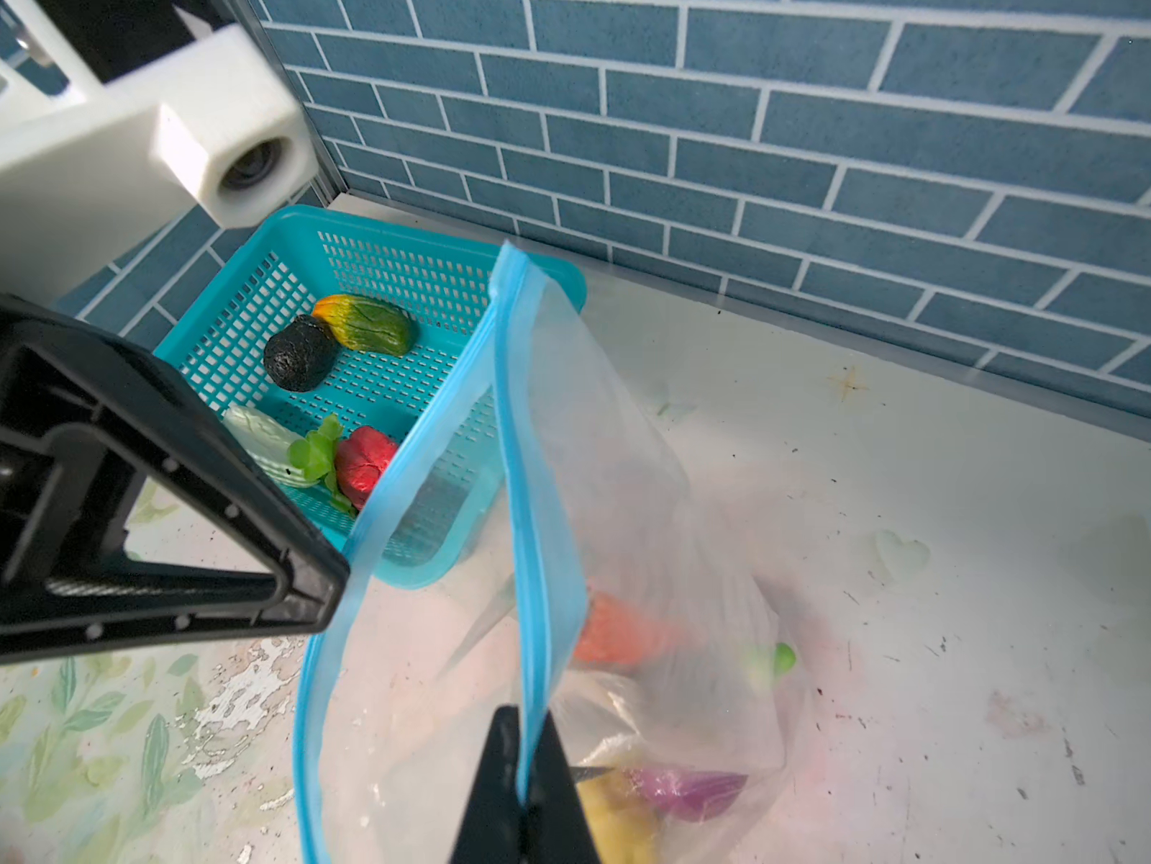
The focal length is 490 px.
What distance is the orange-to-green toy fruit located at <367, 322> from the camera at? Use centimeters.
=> 49.2 centimeters.
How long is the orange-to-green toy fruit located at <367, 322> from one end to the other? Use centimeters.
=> 11.1 centimeters.
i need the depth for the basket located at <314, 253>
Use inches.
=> 20.4 inches.
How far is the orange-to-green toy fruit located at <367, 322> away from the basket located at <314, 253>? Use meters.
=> 0.102 meters.
